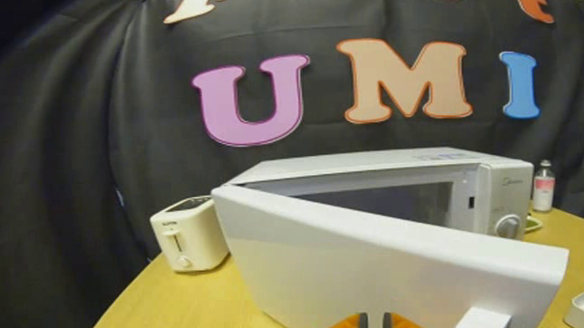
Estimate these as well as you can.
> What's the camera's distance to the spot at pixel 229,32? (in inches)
approx. 29.2 in
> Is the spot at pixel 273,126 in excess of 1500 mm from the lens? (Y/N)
N
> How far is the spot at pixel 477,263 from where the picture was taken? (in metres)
approx. 0.109 m
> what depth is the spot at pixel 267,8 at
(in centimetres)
approx. 72.3 cm
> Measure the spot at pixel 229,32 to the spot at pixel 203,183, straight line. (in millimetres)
approx. 492 mm
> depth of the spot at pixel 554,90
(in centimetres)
approx. 63.1 cm
